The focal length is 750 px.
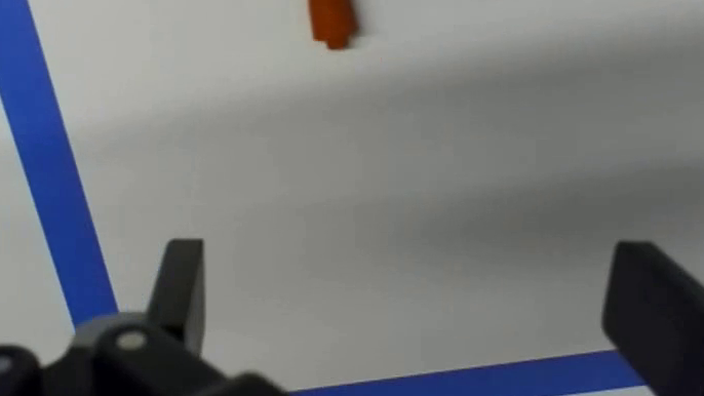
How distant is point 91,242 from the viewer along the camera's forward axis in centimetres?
33.4

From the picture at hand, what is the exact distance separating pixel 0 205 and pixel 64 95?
0.062 meters

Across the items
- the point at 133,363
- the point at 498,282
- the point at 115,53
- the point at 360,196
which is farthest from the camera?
the point at 498,282

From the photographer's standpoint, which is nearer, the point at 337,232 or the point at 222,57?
the point at 222,57

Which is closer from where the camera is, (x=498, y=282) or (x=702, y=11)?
(x=702, y=11)

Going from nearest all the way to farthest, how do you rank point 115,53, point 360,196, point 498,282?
1. point 115,53
2. point 360,196
3. point 498,282

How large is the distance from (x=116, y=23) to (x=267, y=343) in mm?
166

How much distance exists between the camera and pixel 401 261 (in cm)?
34.9

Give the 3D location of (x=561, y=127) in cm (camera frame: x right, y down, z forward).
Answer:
(8.7, -3.0, 32.9)

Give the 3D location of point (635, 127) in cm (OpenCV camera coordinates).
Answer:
(11.7, -3.0, 33.1)

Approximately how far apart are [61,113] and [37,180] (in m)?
0.034

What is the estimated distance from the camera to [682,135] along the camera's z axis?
33.4cm

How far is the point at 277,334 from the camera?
0.361 metres

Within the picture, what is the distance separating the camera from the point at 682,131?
33.4 centimetres

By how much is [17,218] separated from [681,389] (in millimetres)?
280

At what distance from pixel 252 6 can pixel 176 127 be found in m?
0.061

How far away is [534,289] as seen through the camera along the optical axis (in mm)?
361

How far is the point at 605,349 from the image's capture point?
0.377 metres

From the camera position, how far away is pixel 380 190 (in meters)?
0.334

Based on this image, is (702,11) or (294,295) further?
(294,295)

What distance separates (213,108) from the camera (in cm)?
31.2

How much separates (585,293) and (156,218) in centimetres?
20.0

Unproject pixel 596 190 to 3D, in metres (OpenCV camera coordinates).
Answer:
(0.105, -0.004, 0.342)
